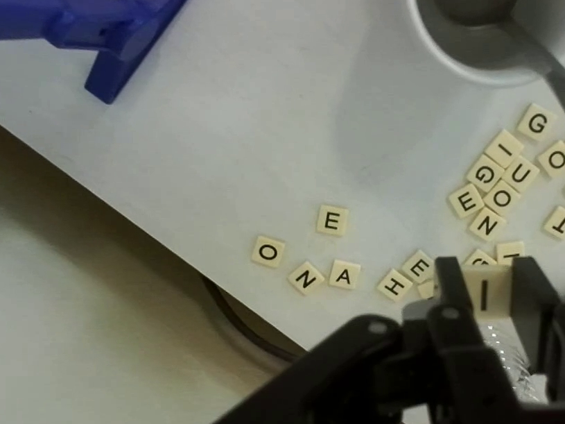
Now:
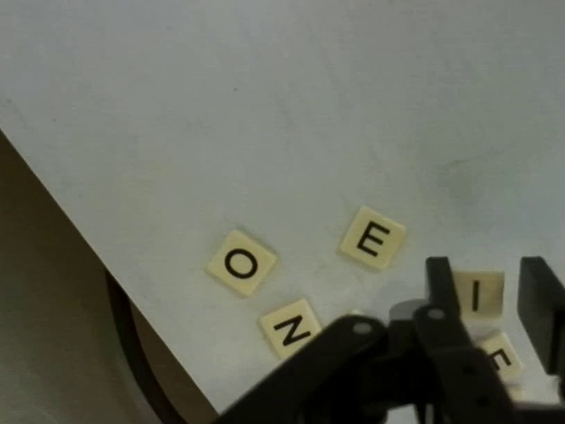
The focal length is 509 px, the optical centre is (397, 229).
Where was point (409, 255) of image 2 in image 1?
[354, 224]
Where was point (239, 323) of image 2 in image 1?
[277, 282]
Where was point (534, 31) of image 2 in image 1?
[382, 88]
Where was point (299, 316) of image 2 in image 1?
[307, 271]
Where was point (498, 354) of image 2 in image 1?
[419, 263]
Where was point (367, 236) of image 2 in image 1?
[328, 220]
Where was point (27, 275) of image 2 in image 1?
[160, 287]
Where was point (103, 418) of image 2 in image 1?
[223, 352]
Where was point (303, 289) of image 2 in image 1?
[305, 255]
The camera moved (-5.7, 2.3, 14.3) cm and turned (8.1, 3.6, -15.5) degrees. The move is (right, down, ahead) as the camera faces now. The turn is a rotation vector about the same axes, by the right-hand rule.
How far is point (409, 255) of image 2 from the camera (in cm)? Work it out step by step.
In image 1: (354, 224)
Lens distortion: small
Corrected for the turn = (354, 224) rotated by (-8.1, -3.6, 15.5) degrees = (315, 280)
Shift in x = 315 - 409 = -94 px
Pixels from centre = 315 - 397 = -82 px
Depth = (focal length * move right - pixels from centre * move ahead) / shift = (509 * (-5.7) - (-82) * 14.3) / (-94) = (-2901.3 - (-1172.6)) / (-94) = -1728.7 / (-94) = 18.4 cm
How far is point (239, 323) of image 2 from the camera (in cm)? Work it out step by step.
In image 1: (277, 282)
Lens distortion: small
Corrected for the turn = (277, 282) rotated by (-8.1, -3.6, 15.5) degrees = (220, 317)
Shift in x = 220 - 239 = -19 px
Pixels from centre = 220 - 397 = -177 px
Depth = (focal length * move right - pixels from centre * move ahead) / shift = (509 * (-5.7) - (-177) * 14.3) / (-19) = (-2901.3 - (-2531.1)) / (-19) = -370.2 / (-19) = 19.5 cm
